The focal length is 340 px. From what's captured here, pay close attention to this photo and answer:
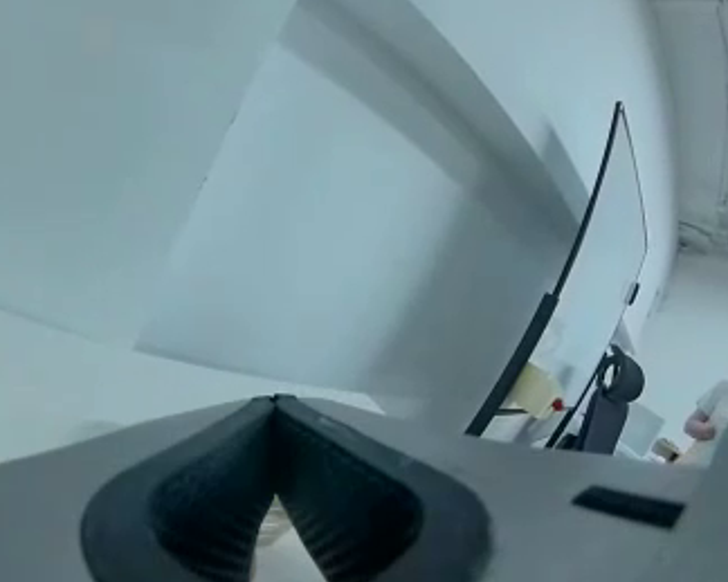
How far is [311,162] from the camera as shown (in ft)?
2.122

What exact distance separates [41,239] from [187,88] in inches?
10.27

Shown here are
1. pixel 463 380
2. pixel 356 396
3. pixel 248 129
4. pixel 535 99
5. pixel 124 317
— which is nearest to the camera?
pixel 124 317

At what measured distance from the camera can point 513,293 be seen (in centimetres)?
138.4

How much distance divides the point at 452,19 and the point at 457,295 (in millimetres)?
794

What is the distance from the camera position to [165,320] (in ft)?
1.918

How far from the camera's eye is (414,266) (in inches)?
37.48

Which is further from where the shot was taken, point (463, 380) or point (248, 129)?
point (463, 380)

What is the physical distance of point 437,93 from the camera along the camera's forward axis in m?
0.781

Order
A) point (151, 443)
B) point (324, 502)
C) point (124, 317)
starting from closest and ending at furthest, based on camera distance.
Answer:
point (151, 443), point (324, 502), point (124, 317)

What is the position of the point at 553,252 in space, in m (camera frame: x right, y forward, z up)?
(0.855, 1.512, 0.148)

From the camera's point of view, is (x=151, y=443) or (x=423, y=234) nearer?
(x=151, y=443)

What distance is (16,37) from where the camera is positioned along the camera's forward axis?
171 mm

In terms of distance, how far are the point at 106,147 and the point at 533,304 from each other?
1667 mm

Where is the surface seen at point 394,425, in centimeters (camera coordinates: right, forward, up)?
(1.0, 9.8, -3.8)

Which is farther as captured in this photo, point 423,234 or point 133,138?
point 423,234

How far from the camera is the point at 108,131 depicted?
282mm

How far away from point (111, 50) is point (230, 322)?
1.803 feet

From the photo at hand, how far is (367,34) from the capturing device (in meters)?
0.609

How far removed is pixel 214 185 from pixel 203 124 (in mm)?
212

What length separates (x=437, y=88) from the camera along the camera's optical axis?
765mm

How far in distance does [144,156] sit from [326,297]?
1.786 ft

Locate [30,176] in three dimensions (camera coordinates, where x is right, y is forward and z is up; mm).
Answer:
(-365, 243, 119)
